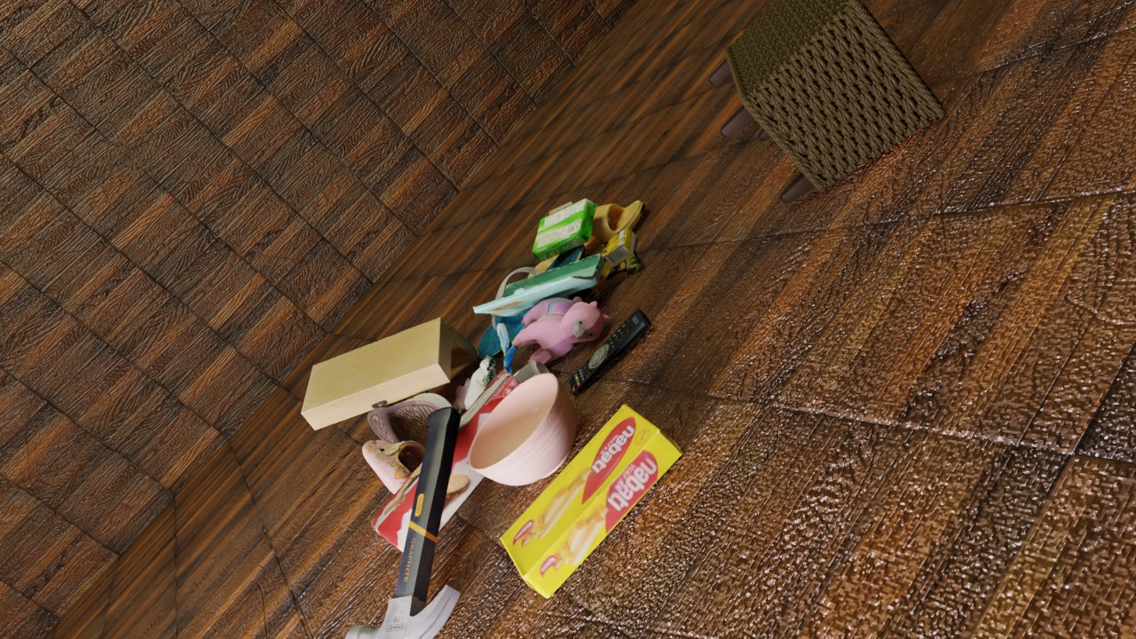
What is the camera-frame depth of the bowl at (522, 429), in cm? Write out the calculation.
Opposite edges: (484, 477), (568, 393)
Physical span parallel to the image plane ≈ 14.5 cm
Span in the image = √((568 - 484)² + (477 - 393)²) = 119 px
Focal length ≈ 810 px
Depth = focal length × physical span / span in the image = 810 × 14.5 / 119 = 98.7 cm
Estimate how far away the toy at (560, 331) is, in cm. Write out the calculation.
Opposite edges: (514, 346), (597, 302)
Physical span parallel to the image plane ≈ 14.2 cm
Span in the image = √((597 - 514)² + (346 - 302)²) = 94 px
Depth = focal length × physical span / span in the image = 810 × 14.2 / 94 = 122.4 cm
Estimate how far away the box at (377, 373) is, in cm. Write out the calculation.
Opposite edges: (300, 412), (472, 346)
Physical span parallel to the image plane ≈ 31.9 cm
Span in the image = √((472 - 300)² + (412 - 346)²) = 184 px
Depth = focal length × physical span / span in the image = 810 × 31.9 / 184 = 140.4 cm
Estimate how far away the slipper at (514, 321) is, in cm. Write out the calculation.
Opposite edges: (578, 247), (483, 356)
Physical span parallel to the image plane ≈ 25.2 cm
Span in the image = √((578 - 483)² + (356 - 247)²) = 145 px
Depth = focal length × physical span / span in the image = 810 × 25.2 / 145 = 140.8 cm
